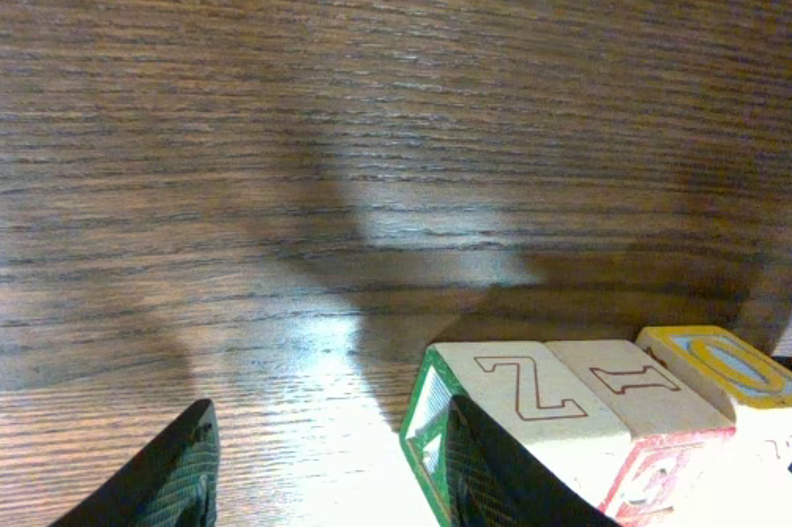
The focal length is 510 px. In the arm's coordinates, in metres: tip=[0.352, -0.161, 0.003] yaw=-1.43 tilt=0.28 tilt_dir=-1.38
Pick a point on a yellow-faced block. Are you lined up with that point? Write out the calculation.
Yellow-faced block: at (773, 406)
Spot straight below the gripper: (312, 376)
Offset right in the image ≈ 0.097 m
Offset up in the image ≈ -0.008 m
Image right, in the arm's axes = (cos(yaw), sin(yaw)) = (cos(-1.43), sin(-1.43)) = (0.140, -0.990)
Image up, in the arm's axes = (-sin(yaw), cos(yaw)) = (0.990, 0.140)
Move = offset right × image right + offset up × image up = 0.097 × (0.140, -0.990) + (-0.008) × (0.990, 0.140) = (0.006, -0.097) m
Target = tip + move = (0.352, -0.161) + (0.006, -0.097) = (0.358, -0.258) m
Distance to move = √(0.006² + (-0.097)²) = 0.097 m
Lined up (within 0.02 m)? 0.097 ≥ 0.02, so no
